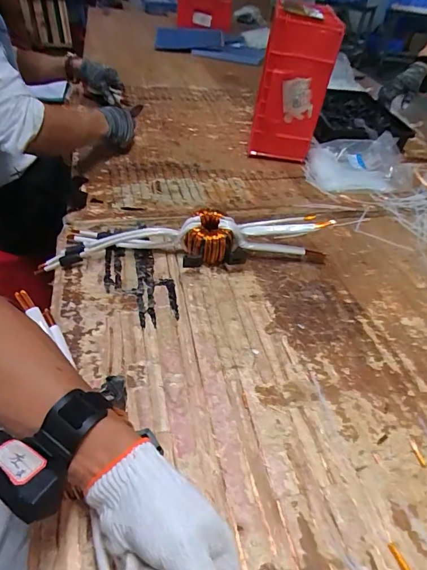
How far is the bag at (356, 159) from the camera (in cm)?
90.6
